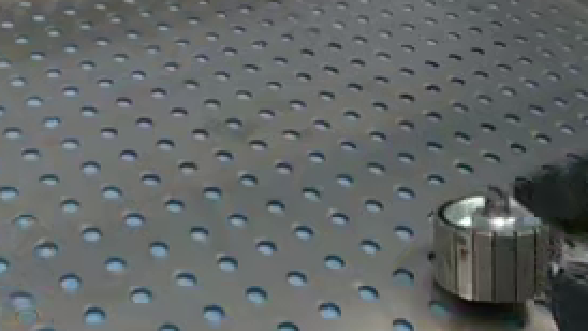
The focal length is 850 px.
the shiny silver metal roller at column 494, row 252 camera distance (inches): 9.5
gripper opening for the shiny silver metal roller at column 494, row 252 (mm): 33
